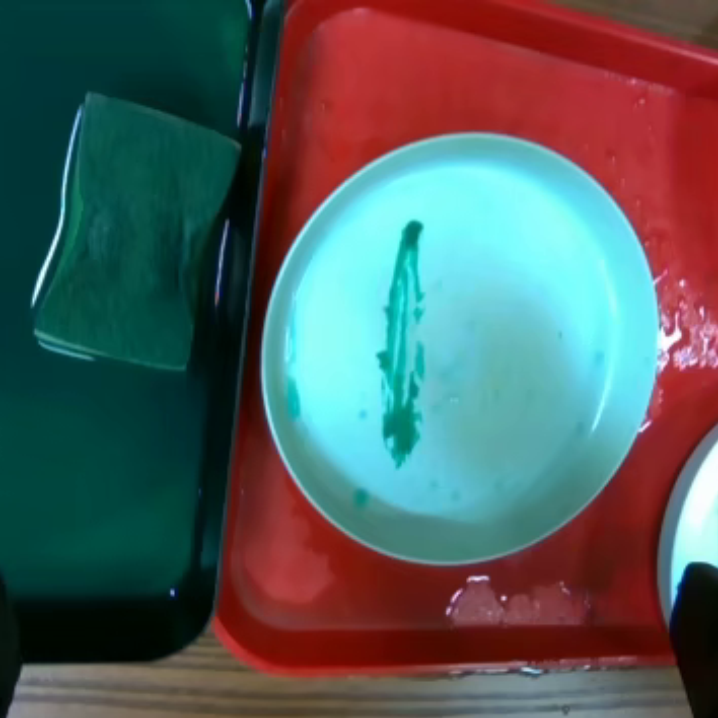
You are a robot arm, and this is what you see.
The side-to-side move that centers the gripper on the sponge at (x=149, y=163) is 7cm left.
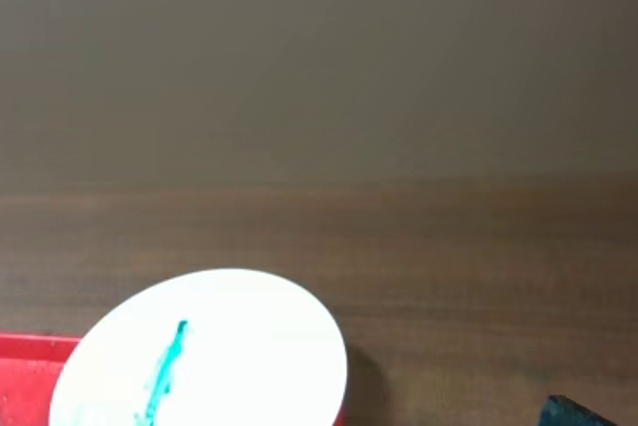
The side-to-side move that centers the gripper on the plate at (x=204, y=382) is 4cm left.
